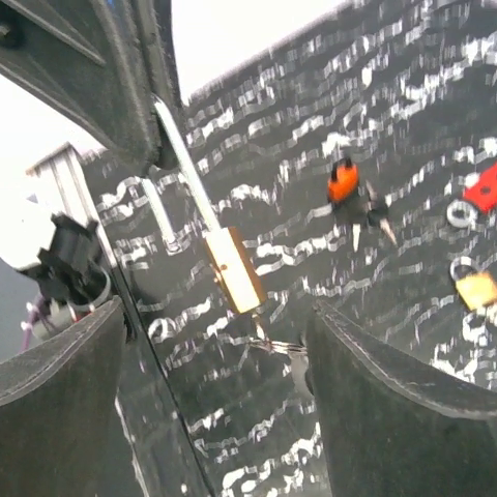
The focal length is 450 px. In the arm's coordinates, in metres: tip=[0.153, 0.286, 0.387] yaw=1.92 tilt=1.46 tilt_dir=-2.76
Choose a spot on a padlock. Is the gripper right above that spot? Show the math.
Padlock: pixel (234, 269)
Going straight down, the gripper lands at: (323, 467)
Gap right in the image ≈ 0.011 m (measured in the arm's xy plane; from this camera angle, the point appears left of the landing spot)
Gap up in the image ≈ 0.004 m
Image right, in the arm's axes = (cos(yaw), sin(yaw)) = (cos(1.92), sin(1.92)) = (-0.342, 0.940)
Image up, in the arm's axes = (-sin(yaw), cos(yaw)) = (-0.940, -0.342)
Move = gap right × image right + gap up × image up = 0.011 × (-0.342, 0.940) + 0.004 × (-0.940, -0.342) = (-0.008, 0.009) m
Target = tip + move = (0.153, 0.286) + (-0.008, 0.009) = (0.145, 0.295) m
Distance to move = √((-0.008)² + 0.009²) = 0.012 m
Lined up (within 0.02 m)? 0.012 < 0.02, so yes
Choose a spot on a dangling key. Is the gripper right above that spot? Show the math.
Dangling key: pixel (286, 347)
Going straight down, the gripper lands at: (323, 467)
Gap right in the image ≈ -0.023 m
Gap up in the image ≈ 0.126 m
Image right, in the arm's axes = (cos(yaw), sin(yaw)) = (cos(1.92), sin(1.92)) = (-0.342, 0.940)
Image up, in the arm's axes = (-sin(yaw), cos(yaw)) = (-0.940, -0.342)
Move = gap right × image right + gap up × image up = -0.023 × (-0.342, 0.940) + 0.126 × (-0.940, -0.342) = (-0.111, -0.065) m
Target = tip + move = (0.153, 0.286) + (-0.111, -0.065) = (0.042, 0.221) m
Distance to move = √((-0.111)² + (-0.065)²) = 0.129 m
Lined up (within 0.02 m)? 0.129 ≥ 0.02, so no
